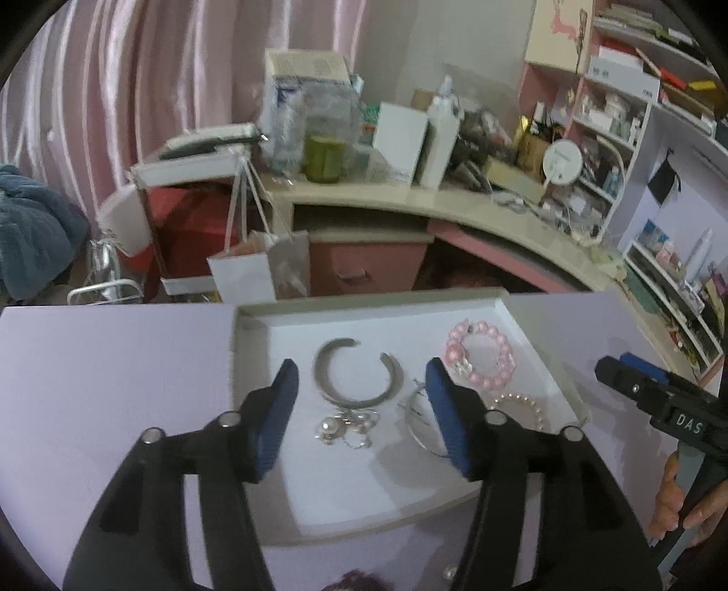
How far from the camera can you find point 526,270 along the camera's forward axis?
0.590 meters

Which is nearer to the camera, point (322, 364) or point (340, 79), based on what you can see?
point (322, 364)

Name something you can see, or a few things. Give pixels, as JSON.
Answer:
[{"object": "silver cuff bangle", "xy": [358, 376]}]

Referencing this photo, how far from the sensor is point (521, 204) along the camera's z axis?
73.3 centimetres

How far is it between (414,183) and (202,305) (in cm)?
57.6

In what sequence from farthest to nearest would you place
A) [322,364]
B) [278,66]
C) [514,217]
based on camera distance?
[514,217] → [278,66] → [322,364]

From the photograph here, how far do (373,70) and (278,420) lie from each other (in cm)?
94.3

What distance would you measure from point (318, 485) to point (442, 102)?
91.7 cm

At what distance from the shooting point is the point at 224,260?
44.4 cm

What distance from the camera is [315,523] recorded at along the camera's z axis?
0.433 feet

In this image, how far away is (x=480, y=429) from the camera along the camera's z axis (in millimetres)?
71

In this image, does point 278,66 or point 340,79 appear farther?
point 340,79

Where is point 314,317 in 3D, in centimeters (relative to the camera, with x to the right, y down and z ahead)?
(-4.4, 1.8, 25.2)

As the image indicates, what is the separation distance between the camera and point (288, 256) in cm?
52.4

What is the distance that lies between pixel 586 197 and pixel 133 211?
48.83 inches

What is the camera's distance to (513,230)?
58.6 cm

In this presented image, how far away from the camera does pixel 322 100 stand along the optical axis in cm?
45.9

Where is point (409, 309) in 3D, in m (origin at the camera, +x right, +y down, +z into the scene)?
(0.047, 0.012, 0.281)
